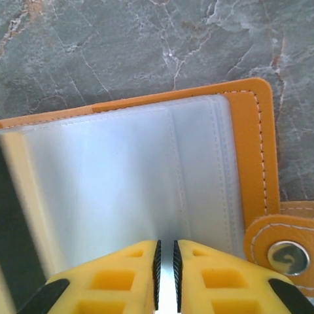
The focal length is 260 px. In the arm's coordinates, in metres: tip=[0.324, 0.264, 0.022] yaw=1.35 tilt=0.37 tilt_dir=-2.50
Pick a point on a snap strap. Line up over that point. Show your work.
Snap strap: pixel (299, 251)
Where the gripper would land: (168, 250)
Error right in the image ~ 0.041 m
Error up in the image ~ 0.012 m
Image right, in the arm's axes = (cos(yaw), sin(yaw)) = (cos(1.35), sin(1.35)) = (0.219, 0.976)
Image up, in the arm's axes = (-sin(yaw), cos(yaw)) = (-0.976, 0.219)
Move = error right * image right + error up * image up = 0.041 * (0.219, 0.976) + 0.012 * (-0.976, 0.219) = (-0.003, 0.043) m
Goal = tip + move = (0.324, 0.264) + (-0.003, 0.043) = (0.321, 0.307) m
Length of the move = sqrt((-0.003)**2 + 0.043**2) = 0.043 m
Lined up before moving (within 0.02 m)? 0.043 >= 0.02, so no
